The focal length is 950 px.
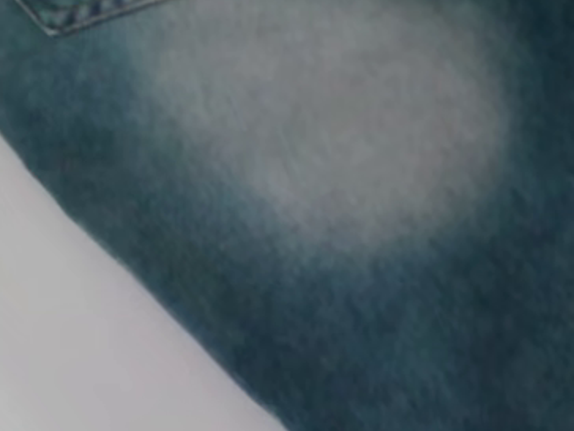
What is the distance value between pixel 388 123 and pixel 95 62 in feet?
0.283

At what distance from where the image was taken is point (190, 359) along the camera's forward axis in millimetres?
235

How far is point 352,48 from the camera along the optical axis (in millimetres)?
241

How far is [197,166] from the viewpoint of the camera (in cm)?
24.5

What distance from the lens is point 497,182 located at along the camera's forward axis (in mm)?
216

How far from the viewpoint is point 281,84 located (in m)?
0.246

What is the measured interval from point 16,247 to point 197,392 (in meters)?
0.072

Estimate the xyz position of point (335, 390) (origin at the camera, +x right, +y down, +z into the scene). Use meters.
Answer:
(0.011, 0.039, 0.215)

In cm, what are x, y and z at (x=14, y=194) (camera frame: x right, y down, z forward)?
(-7.6, -0.6, 27.4)

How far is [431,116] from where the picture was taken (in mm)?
228

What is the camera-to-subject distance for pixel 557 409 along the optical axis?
0.646 ft

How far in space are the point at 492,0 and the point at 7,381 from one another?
0.157 m

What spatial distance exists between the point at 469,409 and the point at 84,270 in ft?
0.356

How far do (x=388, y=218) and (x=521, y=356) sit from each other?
0.044 m

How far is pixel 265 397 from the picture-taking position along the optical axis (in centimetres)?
22.2

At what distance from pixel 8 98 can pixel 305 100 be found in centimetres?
8.9

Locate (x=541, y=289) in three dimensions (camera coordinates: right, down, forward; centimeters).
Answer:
(5.5, 1.6, 20.5)

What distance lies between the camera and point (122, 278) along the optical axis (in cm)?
25.0
